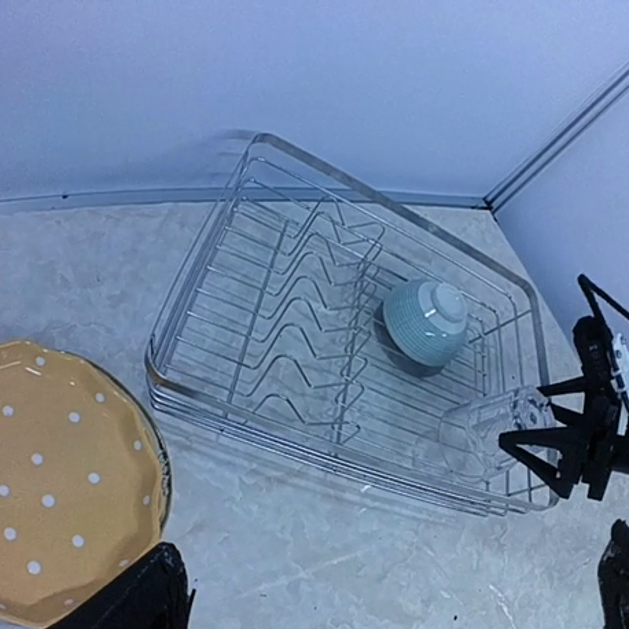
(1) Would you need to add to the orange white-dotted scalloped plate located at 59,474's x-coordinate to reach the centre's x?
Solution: yes
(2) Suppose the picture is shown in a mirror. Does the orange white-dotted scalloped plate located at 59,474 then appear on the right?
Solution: yes
